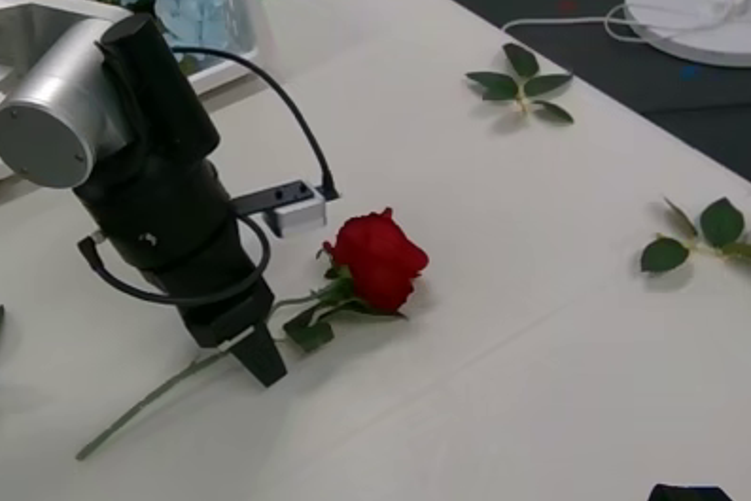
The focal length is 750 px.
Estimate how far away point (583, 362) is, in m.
0.538
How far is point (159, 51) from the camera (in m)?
0.442
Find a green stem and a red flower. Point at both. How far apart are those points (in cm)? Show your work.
Green stem: pixel (207, 362), depth ≈ 60.0 cm
Red flower: pixel (381, 261), depth ≈ 58.2 cm
Difference in the image plane ≈ 16.2 cm
Depth difference = 60.0 − 58.2 = 1.8 cm
Distance = √(difference in the image plane² + depth difference²) = √(16.2² + 1.8²) = 16.3 cm
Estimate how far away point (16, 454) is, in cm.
57.5
